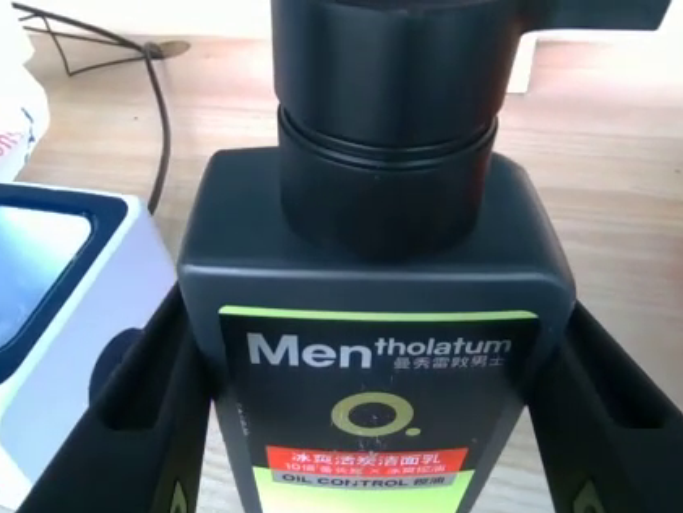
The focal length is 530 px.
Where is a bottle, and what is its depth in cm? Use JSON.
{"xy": [378, 283], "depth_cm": 8.2}
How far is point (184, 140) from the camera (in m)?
0.388
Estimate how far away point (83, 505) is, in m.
0.066
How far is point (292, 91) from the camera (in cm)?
7.2
